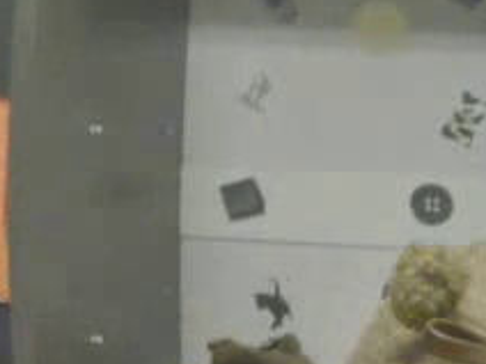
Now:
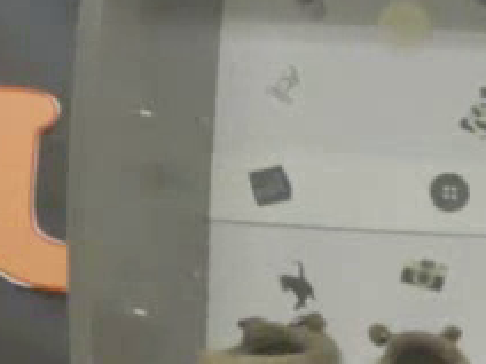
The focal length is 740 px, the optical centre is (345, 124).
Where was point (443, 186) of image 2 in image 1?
[425, 198]
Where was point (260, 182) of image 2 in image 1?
[231, 195]
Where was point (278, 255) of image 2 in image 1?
[252, 272]
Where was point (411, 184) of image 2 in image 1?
[390, 196]
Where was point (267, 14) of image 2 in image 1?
[236, 19]
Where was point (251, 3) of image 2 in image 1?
[219, 8]
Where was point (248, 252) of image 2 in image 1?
[221, 270]
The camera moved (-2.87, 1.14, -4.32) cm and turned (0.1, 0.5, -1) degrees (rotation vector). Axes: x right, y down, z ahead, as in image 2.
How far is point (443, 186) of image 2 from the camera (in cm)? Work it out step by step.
Match in image 1: (425, 198)
Lens distortion: too large to triangulate
Depth by eye: about 69.1 cm
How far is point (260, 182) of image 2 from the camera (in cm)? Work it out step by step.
Match in image 1: (231, 195)
Lens distortion: too large to triangulate
Depth by eye: about 70.2 cm
